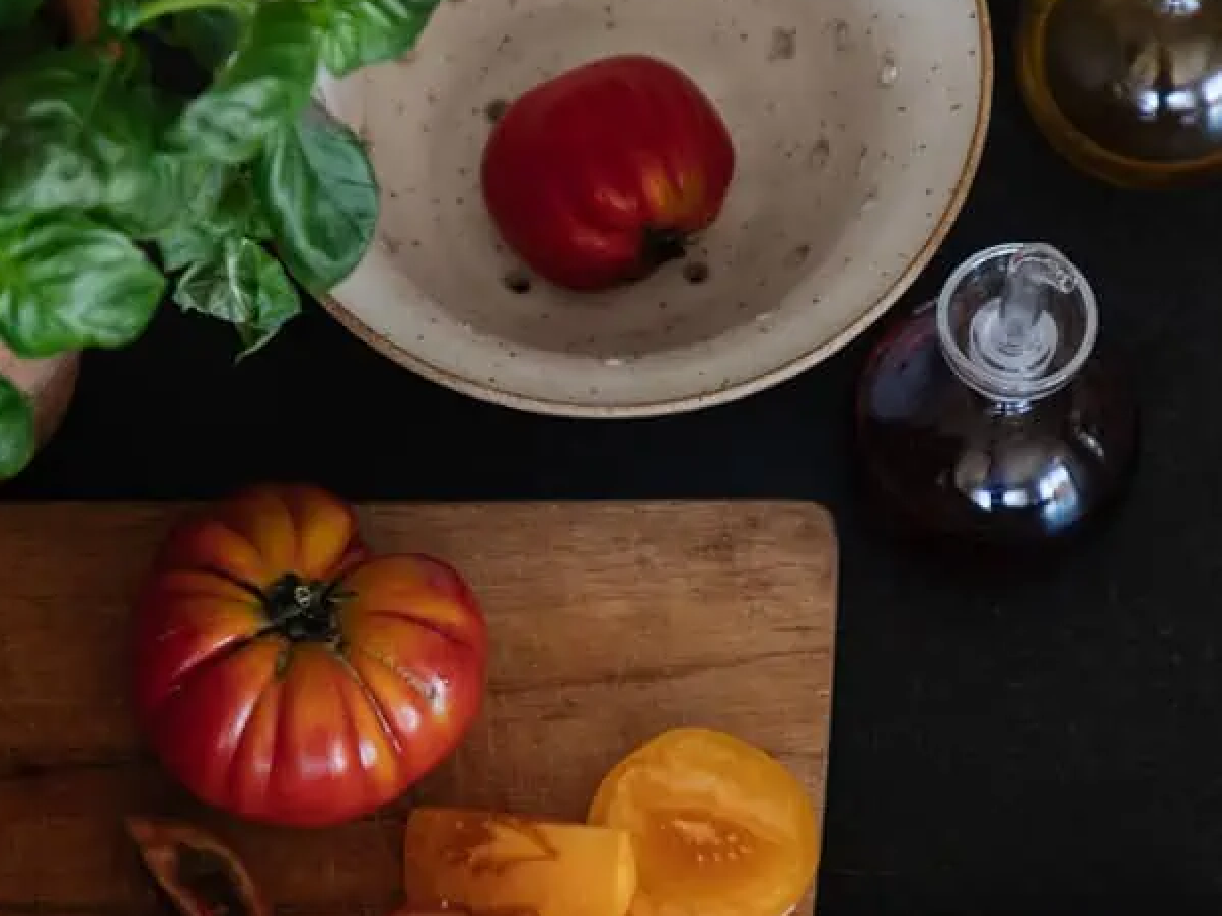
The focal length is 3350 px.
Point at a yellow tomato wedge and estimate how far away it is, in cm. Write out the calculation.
Pixel: (525, 880)
Edge pixels: (406, 844), (627, 912)
Span in the image = √((627 - 406)² + (912 - 844)²) = 231 px
Physical span ≈ 6.8 cm
Depth = focal length · physical span / span in the image = 3350 · 6.8 / 231 = 98.6 cm
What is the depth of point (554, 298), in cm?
104.9
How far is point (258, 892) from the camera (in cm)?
100.2
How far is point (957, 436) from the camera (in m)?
1.01
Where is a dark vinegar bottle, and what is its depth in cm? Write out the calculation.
Pixel: (996, 406)
Edge pixels: (963, 540), (1036, 244)
Span in the image = √((1036 - 963)² + (540 - 244)²) = 305 px
Physical span ≈ 9.2 cm
Depth = focal length · physical span / span in the image = 3350 · 9.2 / 305 = 101.0 cm
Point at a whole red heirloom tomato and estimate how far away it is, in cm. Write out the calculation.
Pixel: (300, 661)
Edge pixels: (142, 600), (467, 722)
Span in the image = √((467 - 142)² + (722 - 600)²) = 347 px
Physical span ≈ 10.0 cm
Depth = focal length · physical span / span in the image = 3350 · 10.0 / 347 = 96.5 cm
